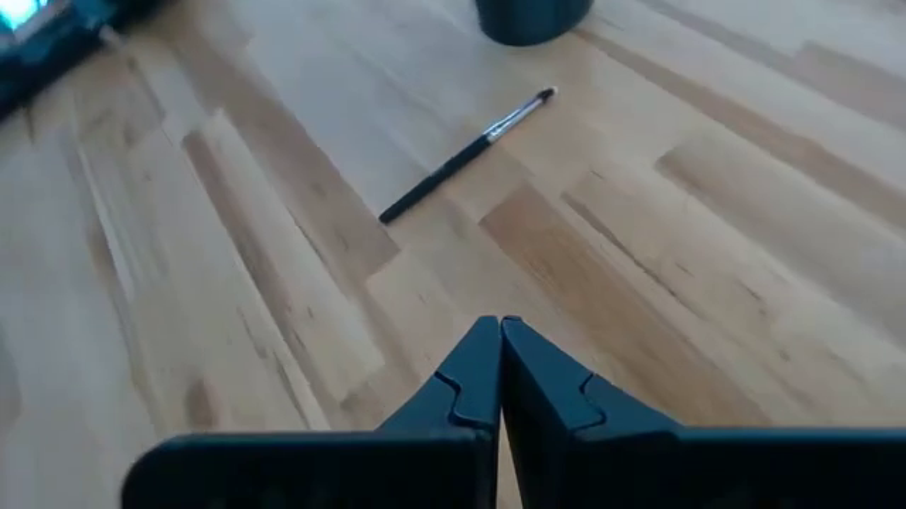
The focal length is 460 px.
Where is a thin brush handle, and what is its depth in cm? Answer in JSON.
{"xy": [470, 153], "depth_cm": 28.7}
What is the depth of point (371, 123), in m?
0.324
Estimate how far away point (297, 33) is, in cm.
39.2
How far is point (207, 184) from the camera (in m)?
0.349
